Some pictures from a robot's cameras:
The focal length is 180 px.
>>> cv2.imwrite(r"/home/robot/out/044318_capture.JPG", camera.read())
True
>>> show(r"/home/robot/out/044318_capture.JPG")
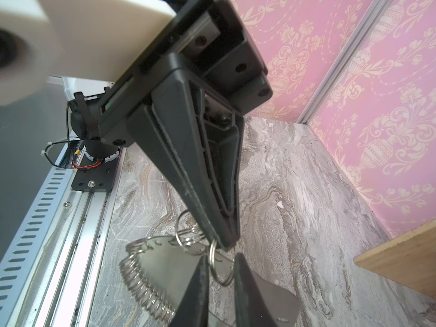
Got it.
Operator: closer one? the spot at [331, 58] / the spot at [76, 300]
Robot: spot at [76, 300]
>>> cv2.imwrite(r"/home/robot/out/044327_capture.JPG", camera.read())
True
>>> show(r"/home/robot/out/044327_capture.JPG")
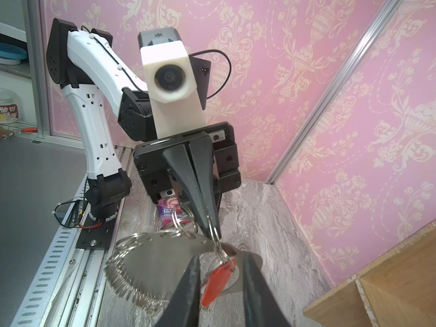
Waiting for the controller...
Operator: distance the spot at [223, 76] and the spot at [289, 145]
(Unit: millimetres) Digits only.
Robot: 488
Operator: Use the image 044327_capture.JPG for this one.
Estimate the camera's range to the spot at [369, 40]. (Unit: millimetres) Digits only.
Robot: 684
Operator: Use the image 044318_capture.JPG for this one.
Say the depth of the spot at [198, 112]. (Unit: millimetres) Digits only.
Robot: 89
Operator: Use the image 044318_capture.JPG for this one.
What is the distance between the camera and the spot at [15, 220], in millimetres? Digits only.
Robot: 312
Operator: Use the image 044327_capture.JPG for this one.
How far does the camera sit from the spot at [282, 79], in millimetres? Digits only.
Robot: 734
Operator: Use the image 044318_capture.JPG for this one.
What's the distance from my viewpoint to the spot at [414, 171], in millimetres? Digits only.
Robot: 491
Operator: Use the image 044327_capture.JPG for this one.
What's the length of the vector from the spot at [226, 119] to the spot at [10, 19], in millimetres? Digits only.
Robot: 712
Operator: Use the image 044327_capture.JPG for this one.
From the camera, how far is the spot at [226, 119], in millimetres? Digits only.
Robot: 796
